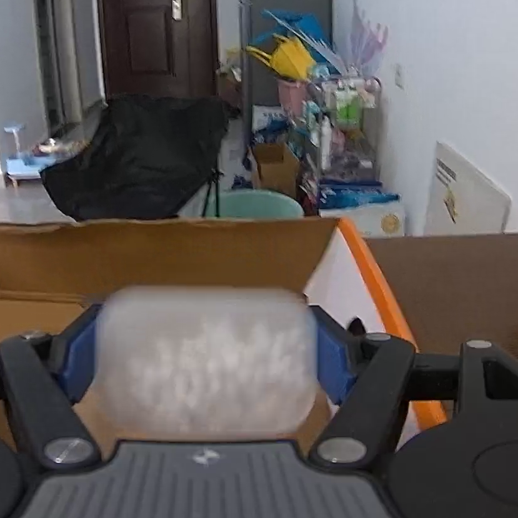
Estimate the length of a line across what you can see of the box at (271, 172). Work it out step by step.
Actual size ≈ 20.7 cm
Opposite edges: (253, 172), (298, 172)
Size in pixels = 298 − 253 = 45 px
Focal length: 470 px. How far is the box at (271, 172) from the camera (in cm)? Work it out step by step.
Distance from the camera = focal length × actual size ÷ size in pixels = 470 × 20.7 ÷ 45 = 216.2 cm
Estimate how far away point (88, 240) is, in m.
0.319
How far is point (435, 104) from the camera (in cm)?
125.0
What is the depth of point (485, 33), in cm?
91.5
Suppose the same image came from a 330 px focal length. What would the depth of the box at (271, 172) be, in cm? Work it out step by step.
Distance from the camera = focal length × actual size ÷ size in pixels = 330 × 20.7 ÷ 45 = 151.8 cm
